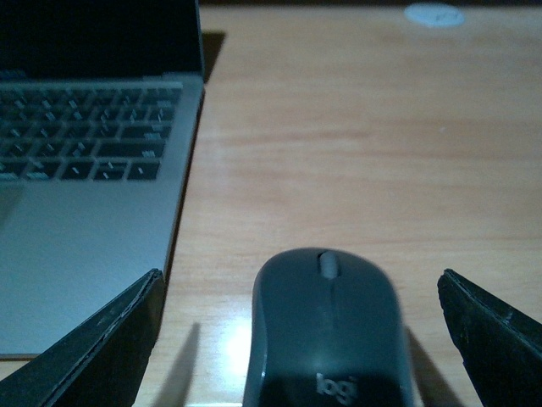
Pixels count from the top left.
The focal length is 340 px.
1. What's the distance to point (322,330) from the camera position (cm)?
10.5 cm
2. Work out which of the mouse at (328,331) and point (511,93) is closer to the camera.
the mouse at (328,331)
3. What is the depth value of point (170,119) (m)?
0.230 m
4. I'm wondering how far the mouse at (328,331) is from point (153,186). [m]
0.128 m
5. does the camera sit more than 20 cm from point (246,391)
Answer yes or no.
no
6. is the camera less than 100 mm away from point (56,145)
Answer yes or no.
no
